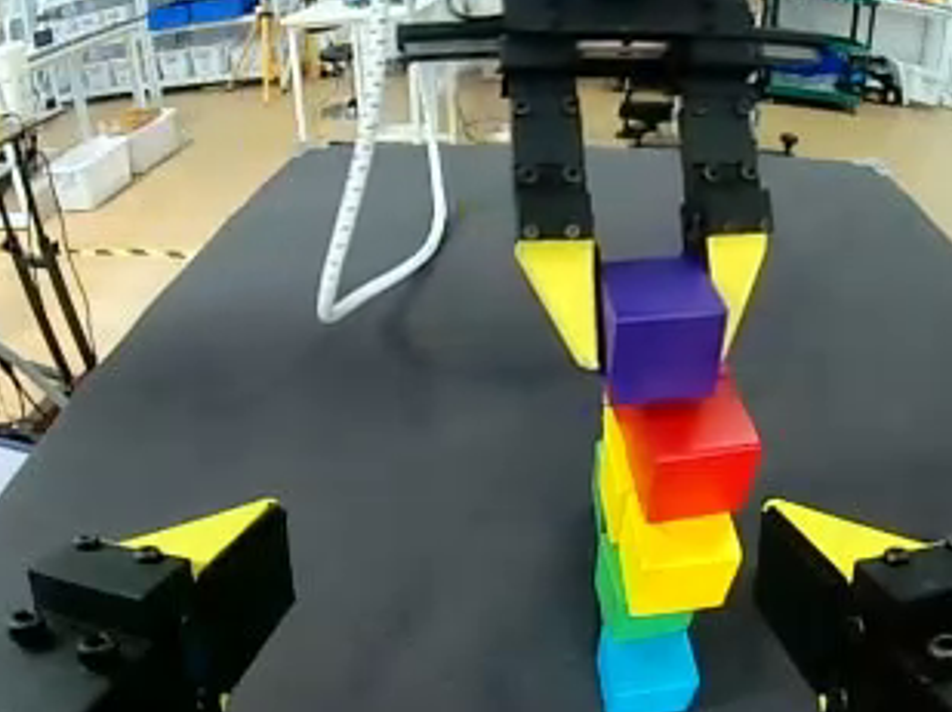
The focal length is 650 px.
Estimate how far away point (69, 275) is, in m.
1.919
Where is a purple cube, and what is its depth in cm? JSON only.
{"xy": [660, 303], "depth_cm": 16.7}
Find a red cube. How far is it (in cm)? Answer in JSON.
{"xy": [694, 451], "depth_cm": 17.0}
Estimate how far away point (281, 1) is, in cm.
390.8
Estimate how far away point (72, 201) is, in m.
2.392
